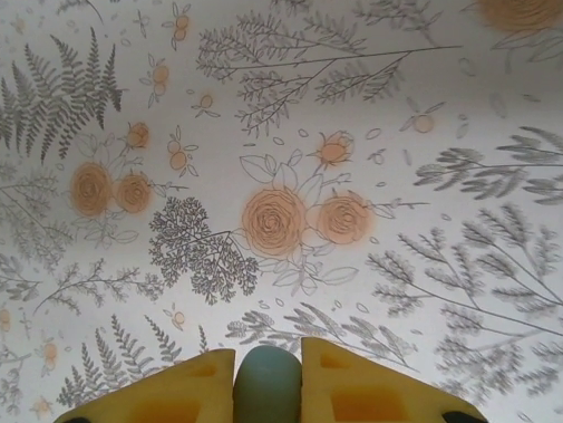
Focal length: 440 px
camera to the teal earbud at pixel [265, 406] distance pls
Give it in inches.
~3.2 inches
In this picture, how far from the camera is the point at [252, 93], in inches?
~10.3 inches
In this picture, how far from the camera is the point at [142, 188], in inches?
~11.6 inches
Depth to the point at [90, 280], please. Give it in inches.
~12.3 inches
Which is the closer of the two, the point at [403, 133] or the point at [81, 326]?
The point at [403, 133]
Camera-to-point at [537, 253] range, in inches?
~8.2 inches
What's the camera depth reading for the point at [94, 137], in inches?
~12.2 inches
